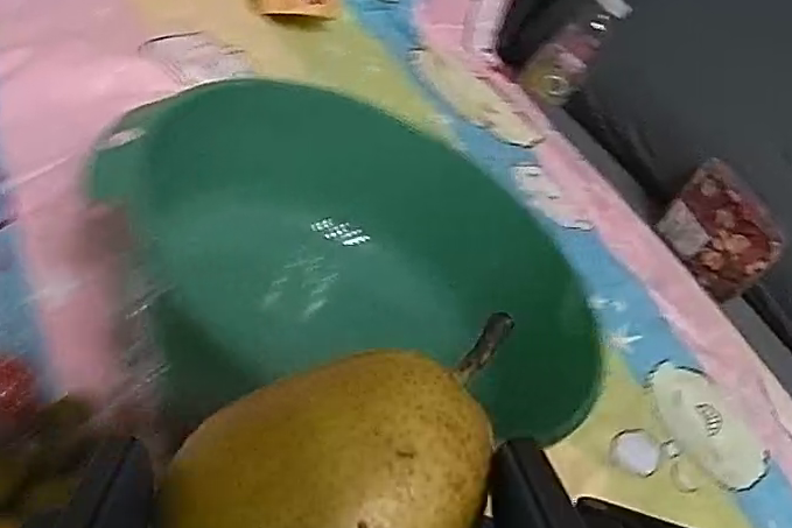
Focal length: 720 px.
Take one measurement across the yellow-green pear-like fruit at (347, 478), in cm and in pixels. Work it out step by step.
True span ≈ 5.0 cm
Endpoints: (175, 455), (483, 496)
Apparent span = sqrt((483 - 175)^2 + (496 - 455)^2) = 311 px
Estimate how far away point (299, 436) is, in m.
0.105
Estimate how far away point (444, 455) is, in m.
0.107
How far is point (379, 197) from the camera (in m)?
0.370
